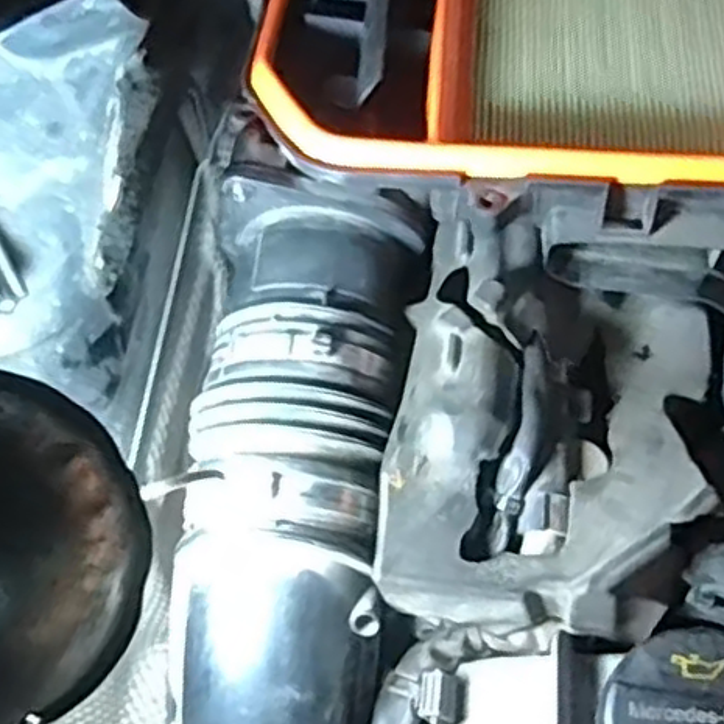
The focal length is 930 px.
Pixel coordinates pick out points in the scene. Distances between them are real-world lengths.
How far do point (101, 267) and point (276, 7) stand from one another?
0.451ft

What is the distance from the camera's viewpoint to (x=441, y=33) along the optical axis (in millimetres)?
375

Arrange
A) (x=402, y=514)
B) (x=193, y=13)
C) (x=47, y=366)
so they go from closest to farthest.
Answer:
(x=402, y=514) → (x=47, y=366) → (x=193, y=13)

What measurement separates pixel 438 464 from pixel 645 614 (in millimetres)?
86

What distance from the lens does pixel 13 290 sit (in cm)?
30.7

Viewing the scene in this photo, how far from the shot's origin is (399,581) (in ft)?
1.01

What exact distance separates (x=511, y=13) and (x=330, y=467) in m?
0.21

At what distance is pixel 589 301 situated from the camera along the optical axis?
1.207 feet

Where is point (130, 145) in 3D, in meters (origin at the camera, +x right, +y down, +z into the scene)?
(-0.080, -0.074, 0.322)

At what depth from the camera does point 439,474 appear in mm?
323

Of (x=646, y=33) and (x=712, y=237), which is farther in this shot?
(x=646, y=33)

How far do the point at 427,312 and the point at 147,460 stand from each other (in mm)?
148

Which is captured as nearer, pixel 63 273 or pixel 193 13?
pixel 63 273

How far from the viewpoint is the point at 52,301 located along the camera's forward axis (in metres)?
0.33

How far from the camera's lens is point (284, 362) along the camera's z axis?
327 mm

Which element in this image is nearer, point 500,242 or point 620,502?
point 620,502

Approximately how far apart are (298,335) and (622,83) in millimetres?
163

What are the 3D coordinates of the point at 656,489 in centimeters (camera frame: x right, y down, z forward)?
(10.5, 4.6, 32.7)

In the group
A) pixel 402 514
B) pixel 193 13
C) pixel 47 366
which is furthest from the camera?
pixel 193 13

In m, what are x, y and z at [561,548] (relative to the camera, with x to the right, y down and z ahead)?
(0.069, 0.065, 0.318)

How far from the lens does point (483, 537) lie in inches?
12.75

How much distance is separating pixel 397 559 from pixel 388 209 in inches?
5.25

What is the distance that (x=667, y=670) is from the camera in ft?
0.91
